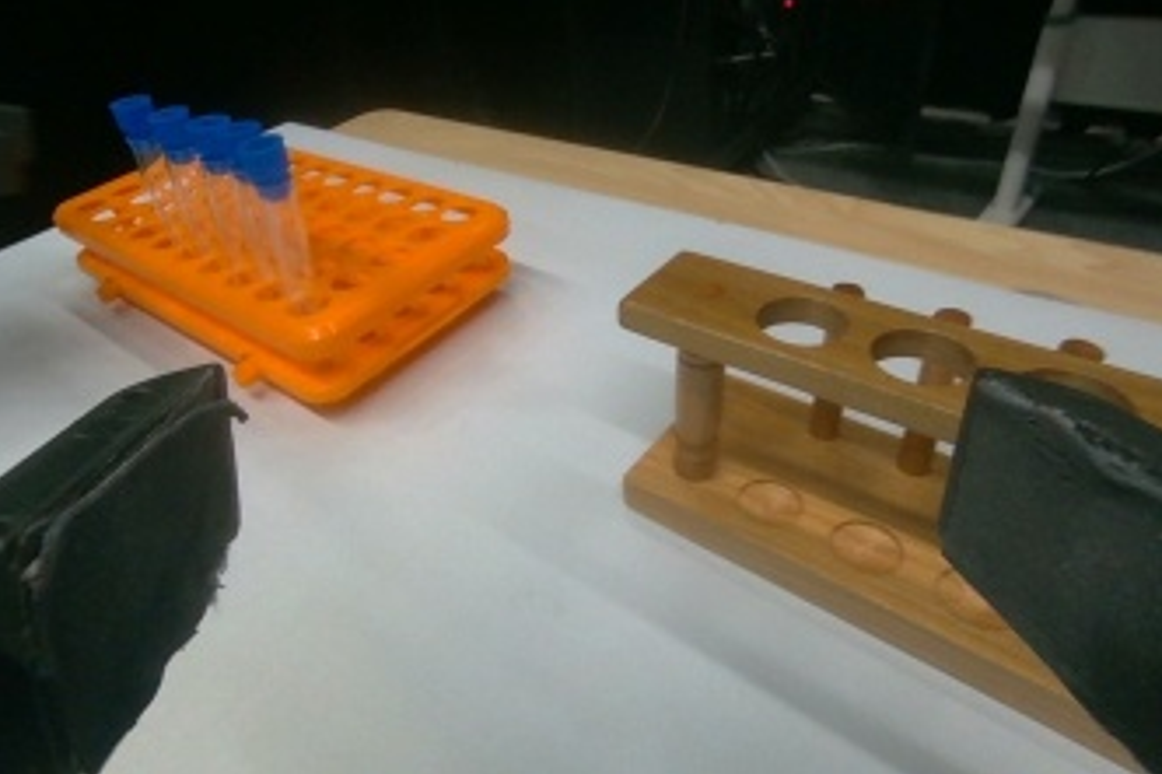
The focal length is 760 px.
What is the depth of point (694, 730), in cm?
19.9
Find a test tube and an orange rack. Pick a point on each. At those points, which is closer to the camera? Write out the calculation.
Test tube: pixel (260, 155), depth ~ 25.9 cm
Orange rack: pixel (411, 260), depth ~ 32.5 cm
Depths: 25.9 < 32.5
Closer: test tube
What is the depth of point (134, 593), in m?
0.07
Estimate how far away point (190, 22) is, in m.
1.25
